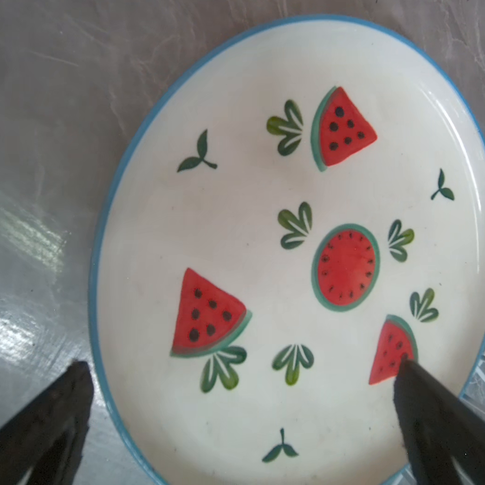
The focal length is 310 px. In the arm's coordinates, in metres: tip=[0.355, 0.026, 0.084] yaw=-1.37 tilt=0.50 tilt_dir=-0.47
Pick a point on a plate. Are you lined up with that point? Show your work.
Plate: at (299, 246)
Where the gripper would land: (215, 327)
Offset right in the picture: about 0.040 m
Offset up in the picture: about 0.028 m
Picture right, in the arm's axes = (cos(yaw), sin(yaw)) = (cos(-1.37), sin(-1.37)) = (0.199, -0.980)
Picture up, in the arm's axes = (-sin(yaw), cos(yaw)) = (0.980, 0.199)
Move = offset right * picture right + offset up * picture up = 0.040 * (0.199, -0.980) + 0.028 * (0.980, 0.199) = (0.035, -0.034) m
Target = tip + move = (0.355, 0.026) + (0.035, -0.034) = (0.390, -0.008) m
Length of the move = sqrt(0.035^2 + (-0.034)^2) = 0.049 m
Lined up (within 0.02 m)? 0.049 >= 0.02, so no
